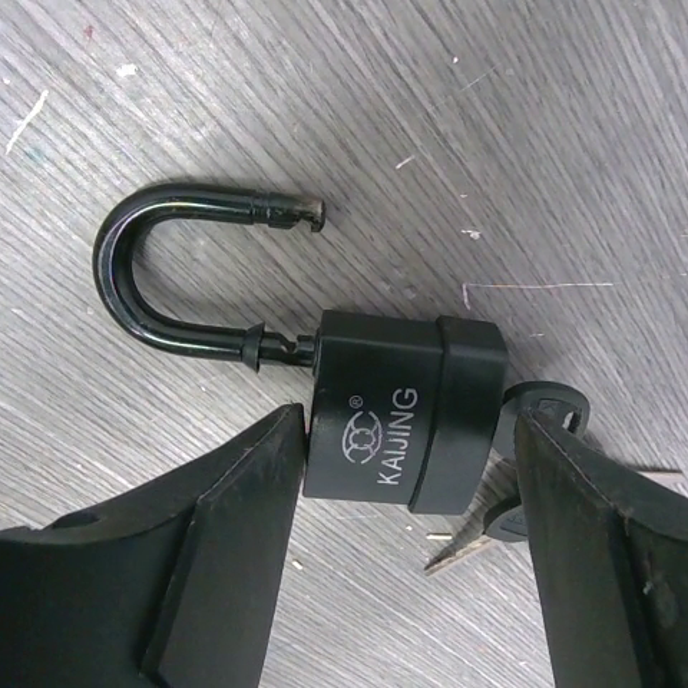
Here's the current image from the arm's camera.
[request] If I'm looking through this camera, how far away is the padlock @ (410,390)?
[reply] Approx. 5.5 in
